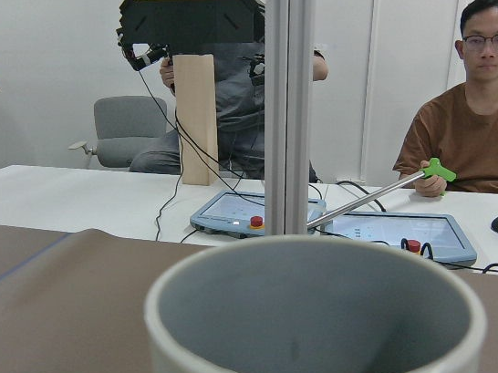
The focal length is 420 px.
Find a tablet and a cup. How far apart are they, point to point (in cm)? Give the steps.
Tablet: at (440, 230), depth ≈ 93.4 cm
Cup: at (277, 324), depth ≈ 15.0 cm
Offset across the image ≈ 38.3 cm
Depth offset = 93.4 - 15.0 = 78.4 cm
Distance = √(offset across the image² + depth offset²) = √(38.3² + 78.4²) = 87.3 cm
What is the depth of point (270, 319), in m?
0.15
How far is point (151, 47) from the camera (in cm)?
130.4
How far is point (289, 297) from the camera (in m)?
0.15
